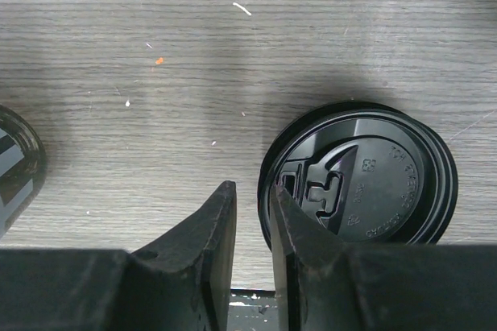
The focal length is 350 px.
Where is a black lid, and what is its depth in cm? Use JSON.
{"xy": [359, 162], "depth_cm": 16.2}
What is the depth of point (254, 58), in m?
0.17
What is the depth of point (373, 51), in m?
0.17
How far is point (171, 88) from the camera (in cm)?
17.9
